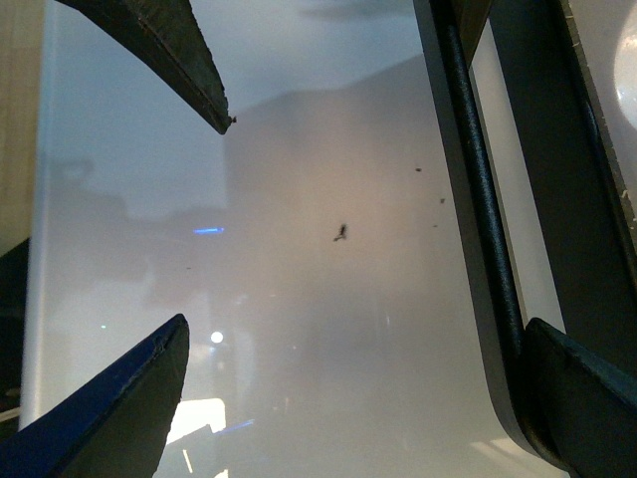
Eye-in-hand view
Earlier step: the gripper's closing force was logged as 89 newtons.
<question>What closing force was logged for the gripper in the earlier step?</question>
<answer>The logged closing force was 89 newtons.</answer>
<question>If the hand keeps moving straight where it points, how far until the fingertips are level with the point near x=479, y=199? In centimetres, please.</question>
<answer>1.5</answer>
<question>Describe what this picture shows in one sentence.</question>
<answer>A close, tilted view of a glossy pale surface with reflections and a few dark specks, bordered by a dark strip on the right, with dark gripper parts reaching in from the edges.</answer>
<question>L/R offset to the point near x=479, y=199 from the tips? In centimetres, please. Count right as positive.</question>
<answer>+3.2</answer>
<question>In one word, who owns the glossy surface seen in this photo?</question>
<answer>Unknown</answer>
